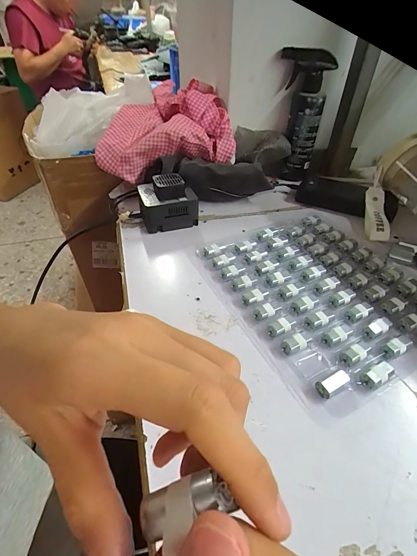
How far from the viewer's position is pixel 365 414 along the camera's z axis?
246 millimetres

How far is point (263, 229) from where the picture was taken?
43.1cm

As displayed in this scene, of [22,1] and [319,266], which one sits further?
[22,1]

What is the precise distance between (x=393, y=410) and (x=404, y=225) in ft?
1.026

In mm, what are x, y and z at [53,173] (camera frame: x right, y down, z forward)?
(-257, -173, 497)

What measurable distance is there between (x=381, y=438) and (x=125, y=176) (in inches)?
18.92

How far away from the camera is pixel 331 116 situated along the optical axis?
1.771 ft

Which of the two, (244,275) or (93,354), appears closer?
(93,354)

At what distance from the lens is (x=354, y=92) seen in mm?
500

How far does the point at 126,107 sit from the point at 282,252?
0.426m

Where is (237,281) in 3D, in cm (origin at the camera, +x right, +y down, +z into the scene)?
(3.3, 0.4, 34.9)

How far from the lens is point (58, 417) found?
4.27 inches

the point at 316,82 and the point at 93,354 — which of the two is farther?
the point at 316,82

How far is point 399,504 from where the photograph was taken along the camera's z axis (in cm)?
20.6

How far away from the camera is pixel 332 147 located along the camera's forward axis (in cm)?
60.2

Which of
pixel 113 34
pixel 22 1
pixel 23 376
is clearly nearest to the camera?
pixel 23 376

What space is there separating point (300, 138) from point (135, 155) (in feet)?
0.957

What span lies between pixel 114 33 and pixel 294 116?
2.270 meters

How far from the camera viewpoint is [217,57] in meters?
0.561

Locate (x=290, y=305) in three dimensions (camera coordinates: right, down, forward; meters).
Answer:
(0.089, 0.030, 0.329)

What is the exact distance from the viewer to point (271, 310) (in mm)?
316

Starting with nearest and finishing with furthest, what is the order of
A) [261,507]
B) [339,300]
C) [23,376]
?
[261,507] → [23,376] → [339,300]

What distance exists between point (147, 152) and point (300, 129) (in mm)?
269
